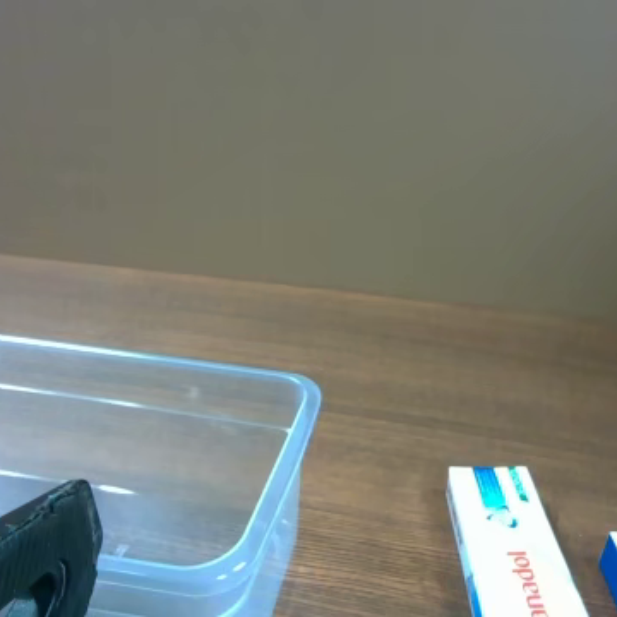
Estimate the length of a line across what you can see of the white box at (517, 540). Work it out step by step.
Real size ≈ 5.4 cm
Edge pixels: (459, 554), (553, 533)
Size in pixels = √((553 - 459)² + (554 - 533)²) = 96 px
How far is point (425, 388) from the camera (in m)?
0.479
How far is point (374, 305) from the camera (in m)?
0.620
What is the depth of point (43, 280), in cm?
62.6
